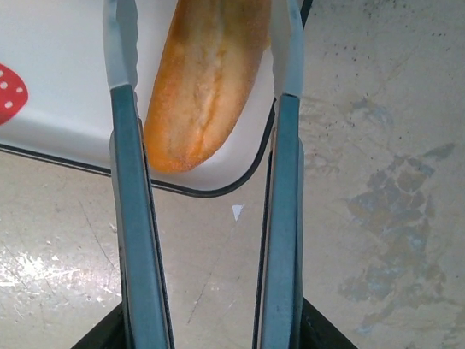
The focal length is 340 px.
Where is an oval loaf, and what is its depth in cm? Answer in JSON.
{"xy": [200, 81], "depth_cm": 18.1}
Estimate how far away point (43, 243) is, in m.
0.248
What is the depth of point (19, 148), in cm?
21.3
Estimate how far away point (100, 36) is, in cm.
21.9
